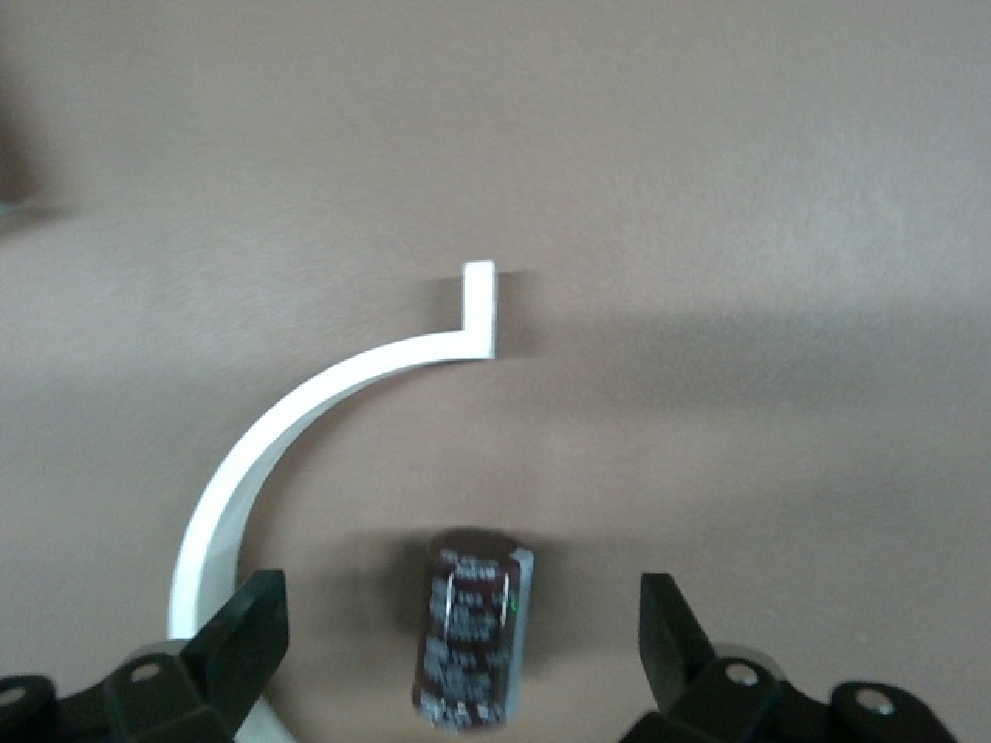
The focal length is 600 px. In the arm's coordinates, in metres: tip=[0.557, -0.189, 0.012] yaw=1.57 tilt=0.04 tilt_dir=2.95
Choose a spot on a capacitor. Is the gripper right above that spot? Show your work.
Capacitor: pixel (473, 630)
Spot straight below the gripper: (462, 605)
Gap right in the image ≈ 0.003 m
Gap up in the image ≈ -0.004 m
Image right, in the arm's axes = (cos(yaw), sin(yaw)) = (cos(1.57), sin(1.57)) = (0.001, 1.000)
Image up, in the arm's axes = (-sin(yaw), cos(yaw)) = (-1.000, 0.001)
Move = gap right × image right + gap up × image up = 0.003 × (0.001, 1.000) + (-0.004) × (-1.000, 0.001) = (0.004, 0.003) m
Target = tip + move = (0.557, -0.189) + (0.004, 0.003) = (0.561, -0.186) m
Distance to move = √(0.004² + 0.003²) = 0.005 m
Lined up (within 0.02 m)? 0.005 < 0.02, so yes
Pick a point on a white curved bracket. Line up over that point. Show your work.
White curved bracket: pixel (310, 420)
Spot straight below the gripper: (462, 605)
Gap right in the image ≈ -0.044 m
Gap up in the image ≈ 0.050 m
Image right, in the arm's axes = (cos(yaw), sin(yaw)) = (cos(1.57), sin(1.57)) = (0.001, 1.000)
Image up, in the arm's axes = (-sin(yaw), cos(yaw)) = (-1.000, 0.001)
Move = gap right × image right + gap up × image up = -0.044 × (0.001, 1.000) + 0.050 × (-1.000, 0.001) = (-0.050, -0.044) m
Target = tip + move = (0.557, -0.189) + (-0.050, -0.044) = (0.507, -0.233) m
Distance to move = √((-0.050)² + (-0.044)²) = 0.067 m
Lined up before moving (within 0.02 m)? 0.067 ≥ 0.02, so no
